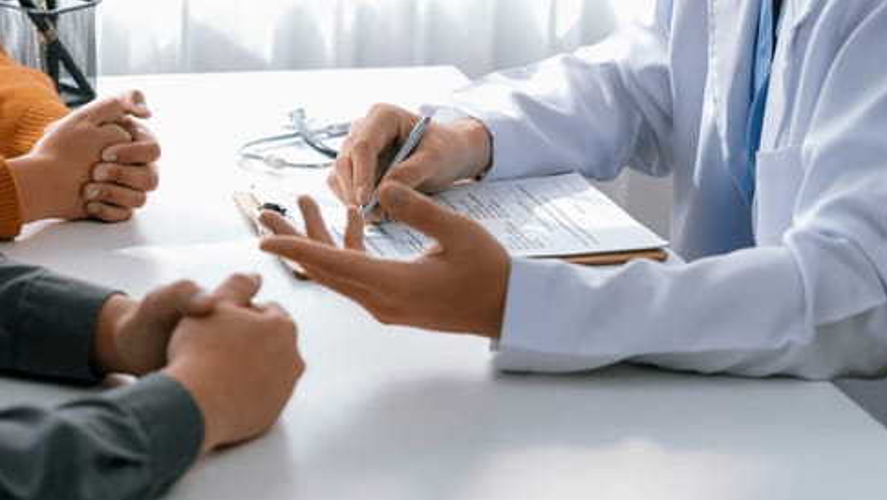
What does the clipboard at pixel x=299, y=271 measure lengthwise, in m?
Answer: 0.322
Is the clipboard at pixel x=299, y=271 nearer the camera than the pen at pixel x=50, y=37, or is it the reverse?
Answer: clipboard
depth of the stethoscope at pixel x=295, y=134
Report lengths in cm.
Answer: 213.5
